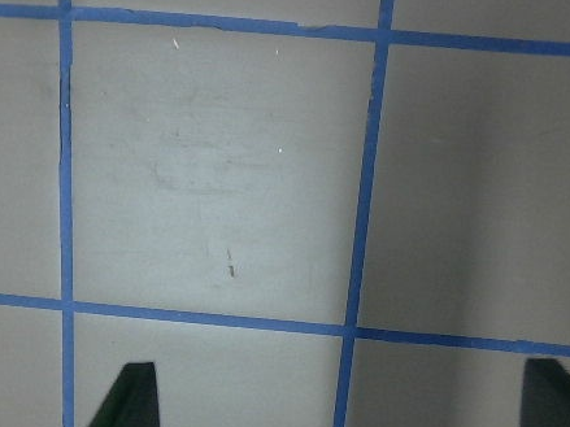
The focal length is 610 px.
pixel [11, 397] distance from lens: 53.4 cm
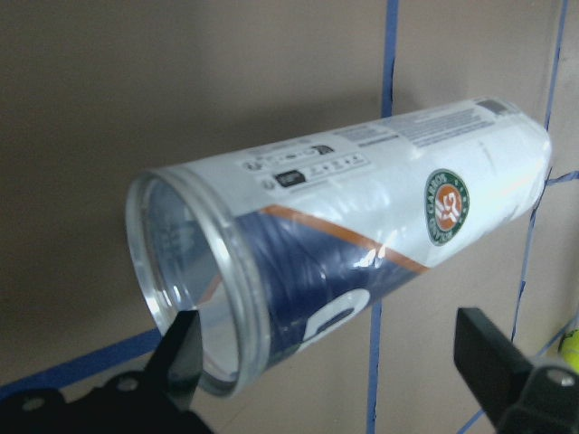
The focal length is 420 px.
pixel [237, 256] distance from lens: 10.7 cm
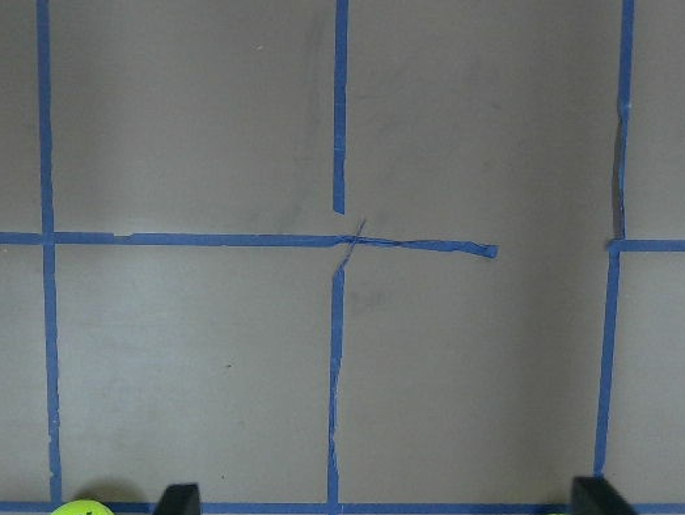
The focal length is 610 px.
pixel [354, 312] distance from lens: 51.7 cm
